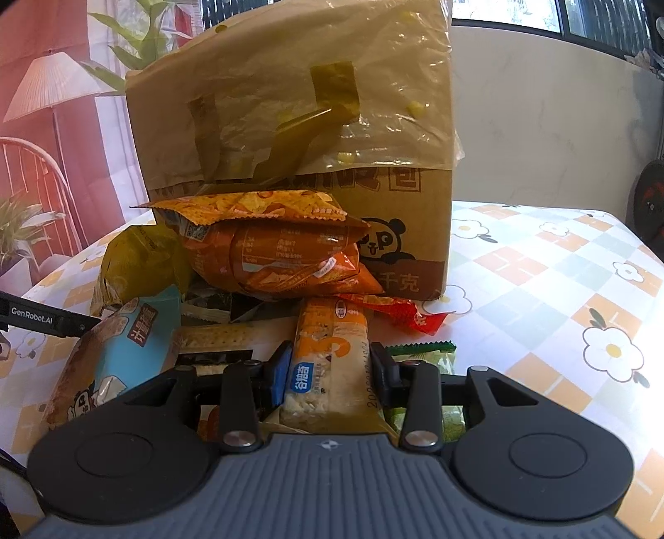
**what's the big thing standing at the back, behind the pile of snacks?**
it's a brown cardboard box with a panda face printed on it.

**Find the depth of the surface at (194, 114). Answer in a sentence.**
It's 8.2 inches away.

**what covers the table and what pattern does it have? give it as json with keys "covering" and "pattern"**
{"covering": "tablecloth", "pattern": "checks with white flowers"}

**is the cereal bar seen at (332, 356) closer than 8 inches to the camera**
Yes.

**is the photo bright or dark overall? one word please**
bright

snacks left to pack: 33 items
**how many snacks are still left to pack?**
there are 33 items left to pack.

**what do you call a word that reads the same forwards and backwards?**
it's called a palindrome.

